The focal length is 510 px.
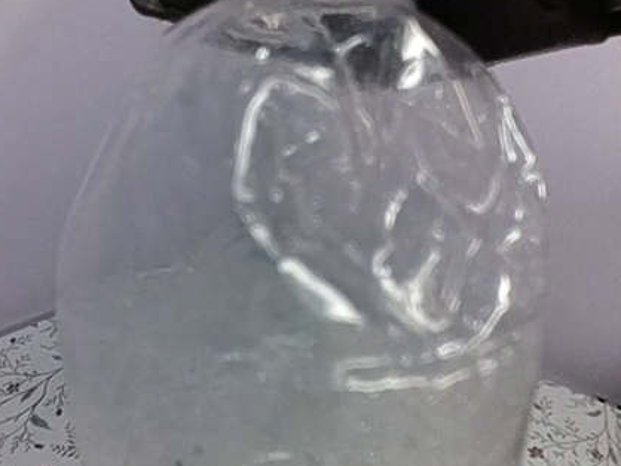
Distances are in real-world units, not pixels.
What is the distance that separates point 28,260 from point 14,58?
25.2cm

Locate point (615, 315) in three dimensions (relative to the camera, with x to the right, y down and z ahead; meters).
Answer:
(0.395, 0.104, 0.569)

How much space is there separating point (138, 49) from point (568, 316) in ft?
2.196

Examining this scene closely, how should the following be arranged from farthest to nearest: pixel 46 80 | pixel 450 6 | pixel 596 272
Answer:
pixel 596 272 → pixel 46 80 → pixel 450 6

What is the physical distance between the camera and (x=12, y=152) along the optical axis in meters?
0.518

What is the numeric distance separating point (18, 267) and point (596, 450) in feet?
2.352

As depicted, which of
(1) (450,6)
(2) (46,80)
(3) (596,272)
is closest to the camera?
(1) (450,6)

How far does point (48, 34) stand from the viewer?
509mm

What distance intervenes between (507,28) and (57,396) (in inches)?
20.29

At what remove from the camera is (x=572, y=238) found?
572 mm

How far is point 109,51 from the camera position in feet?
1.925

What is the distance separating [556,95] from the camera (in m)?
0.537

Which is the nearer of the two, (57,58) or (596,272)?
(57,58)

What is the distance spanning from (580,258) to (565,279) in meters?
0.034

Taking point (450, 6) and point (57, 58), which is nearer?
point (450, 6)

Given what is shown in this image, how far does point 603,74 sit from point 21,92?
673 mm

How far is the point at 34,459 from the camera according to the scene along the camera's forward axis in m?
0.377

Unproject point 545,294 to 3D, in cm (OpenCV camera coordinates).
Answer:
(30.7, 7.8, 60.8)

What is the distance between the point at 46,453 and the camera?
387 millimetres

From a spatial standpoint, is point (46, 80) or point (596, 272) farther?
point (596, 272)

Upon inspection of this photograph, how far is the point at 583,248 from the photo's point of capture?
1.868 ft

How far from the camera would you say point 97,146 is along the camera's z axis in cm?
61.7

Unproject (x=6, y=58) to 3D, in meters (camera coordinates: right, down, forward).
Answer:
(-0.338, -0.199, 0.475)
